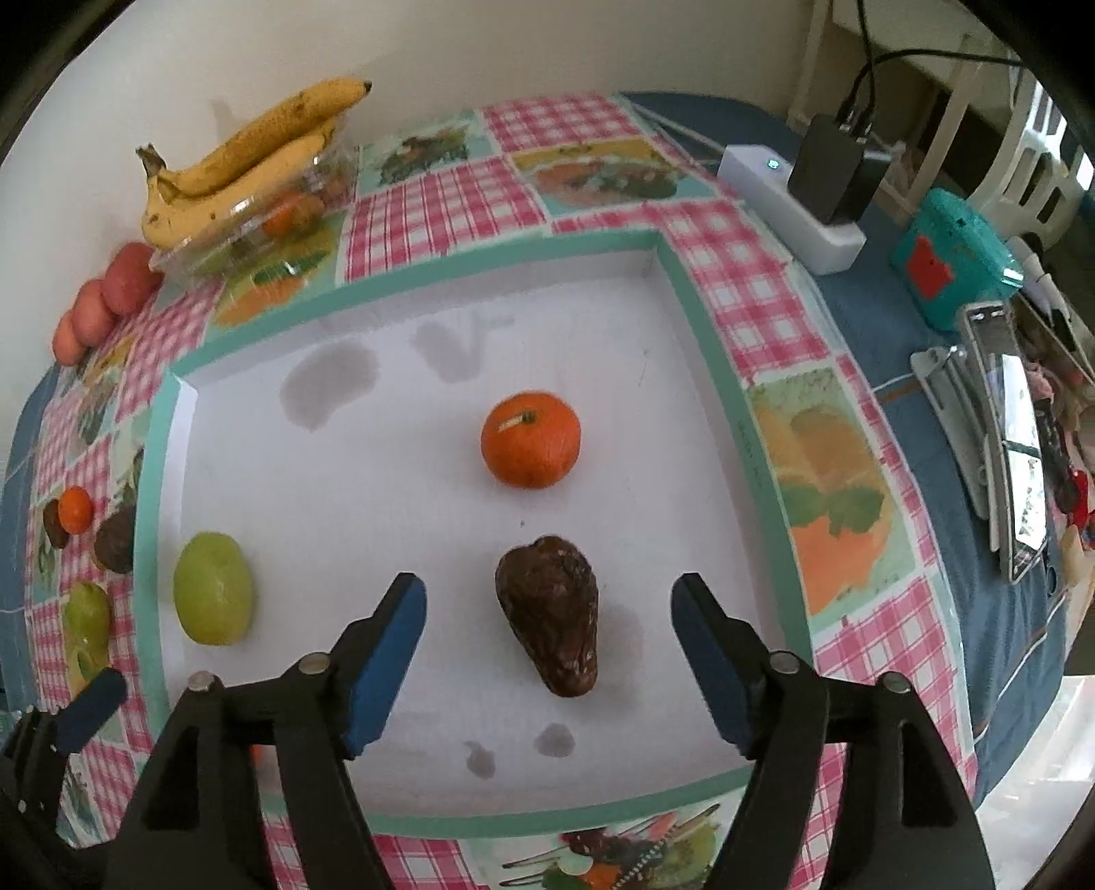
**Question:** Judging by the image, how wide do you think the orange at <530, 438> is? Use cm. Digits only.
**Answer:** 3.6

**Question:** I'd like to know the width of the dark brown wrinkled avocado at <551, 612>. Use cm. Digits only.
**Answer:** 2.9

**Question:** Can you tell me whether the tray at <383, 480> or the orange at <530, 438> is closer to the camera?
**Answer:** orange

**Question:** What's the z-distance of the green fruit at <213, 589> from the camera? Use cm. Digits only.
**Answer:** 12.5

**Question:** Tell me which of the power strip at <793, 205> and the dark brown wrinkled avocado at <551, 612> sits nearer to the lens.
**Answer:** dark brown wrinkled avocado

